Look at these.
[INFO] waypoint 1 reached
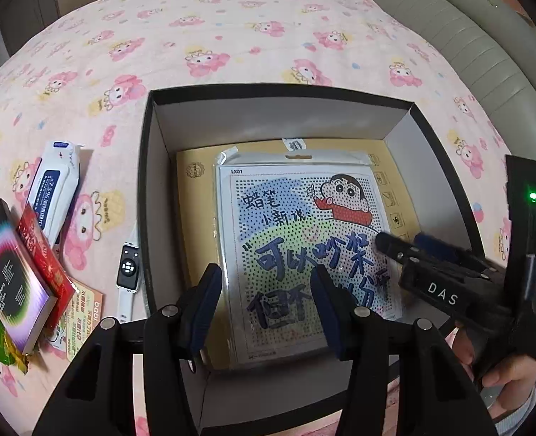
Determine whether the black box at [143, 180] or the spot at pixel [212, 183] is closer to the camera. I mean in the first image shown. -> The black box at [143, 180], by the look of it.
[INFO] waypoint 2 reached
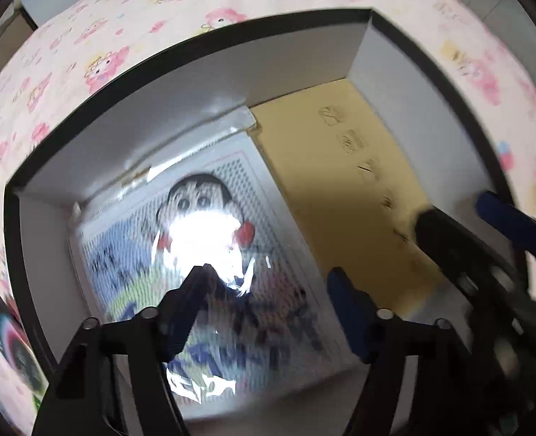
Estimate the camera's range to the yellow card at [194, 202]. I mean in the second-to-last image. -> 18.5 centimetres from the camera.
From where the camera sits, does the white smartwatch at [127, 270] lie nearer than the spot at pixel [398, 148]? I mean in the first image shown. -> Yes.
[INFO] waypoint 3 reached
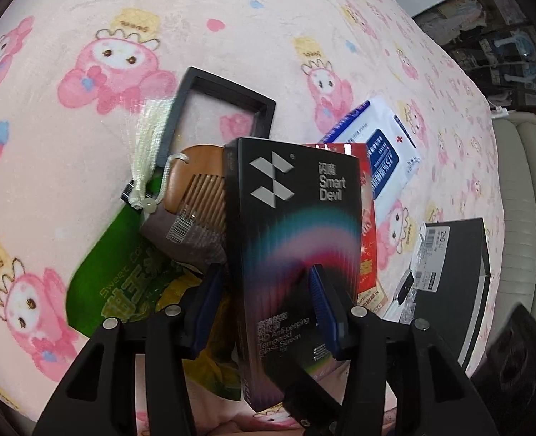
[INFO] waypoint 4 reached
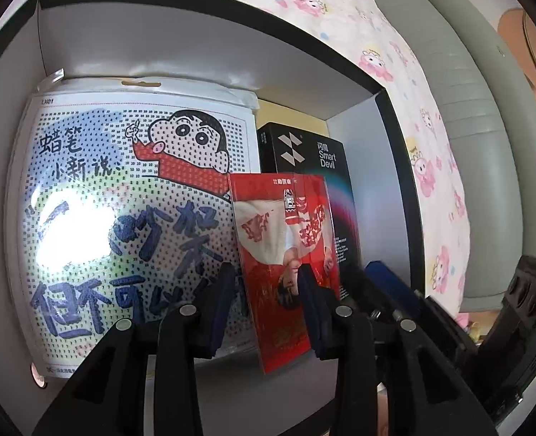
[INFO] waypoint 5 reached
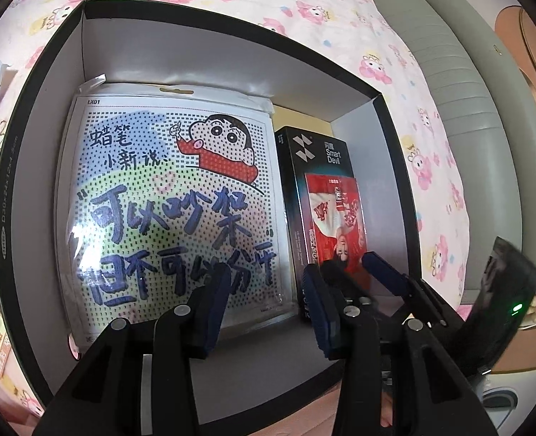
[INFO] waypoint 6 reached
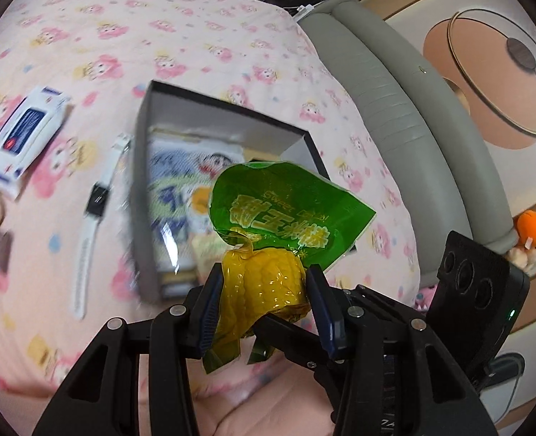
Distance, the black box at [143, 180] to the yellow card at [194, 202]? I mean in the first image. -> 7.2 centimetres
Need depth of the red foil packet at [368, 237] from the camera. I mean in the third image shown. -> Close to 18.2 centimetres.
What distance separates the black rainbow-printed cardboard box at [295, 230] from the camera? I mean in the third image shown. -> Close to 11.7 centimetres.
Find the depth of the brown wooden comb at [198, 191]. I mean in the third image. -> I'd estimate 10.8 centimetres.
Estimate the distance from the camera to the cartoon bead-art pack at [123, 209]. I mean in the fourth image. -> 9.5 centimetres.
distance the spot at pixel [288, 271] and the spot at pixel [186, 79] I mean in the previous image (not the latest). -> Straight line: 18.3 centimetres.
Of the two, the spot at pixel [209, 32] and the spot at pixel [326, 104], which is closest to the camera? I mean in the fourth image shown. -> The spot at pixel [209, 32] sits closer.
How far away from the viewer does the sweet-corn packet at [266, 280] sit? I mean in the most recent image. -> Estimated at 11.3 centimetres.
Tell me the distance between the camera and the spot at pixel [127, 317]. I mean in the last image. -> About 18.7 centimetres.
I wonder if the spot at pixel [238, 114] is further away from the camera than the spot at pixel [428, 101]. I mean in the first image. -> No.
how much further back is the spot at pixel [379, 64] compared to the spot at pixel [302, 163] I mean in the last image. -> 31.4 centimetres more distance.
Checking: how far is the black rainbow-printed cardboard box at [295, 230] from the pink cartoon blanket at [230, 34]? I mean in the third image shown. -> It comes to 16.7 centimetres.
